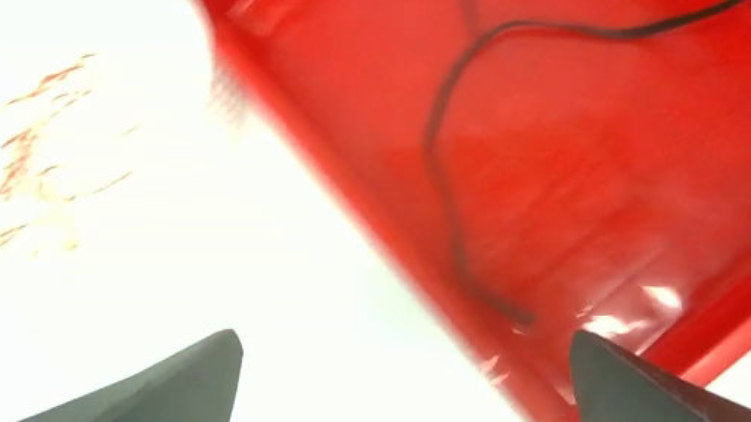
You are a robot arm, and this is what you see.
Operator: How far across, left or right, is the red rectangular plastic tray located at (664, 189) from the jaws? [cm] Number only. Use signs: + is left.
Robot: -17.1
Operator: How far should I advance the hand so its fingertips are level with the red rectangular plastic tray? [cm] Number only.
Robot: 20.5
